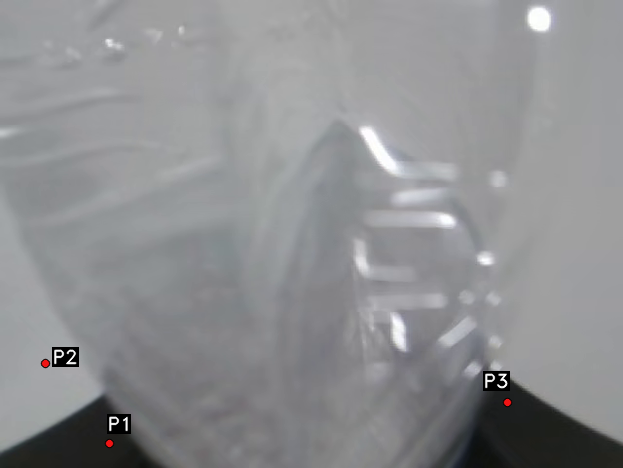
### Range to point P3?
approximately 7 centimetres

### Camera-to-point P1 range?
approximately 6 centimetres

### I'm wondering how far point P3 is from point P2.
approximately 32 centimetres

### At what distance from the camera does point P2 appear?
approximately 31 centimetres

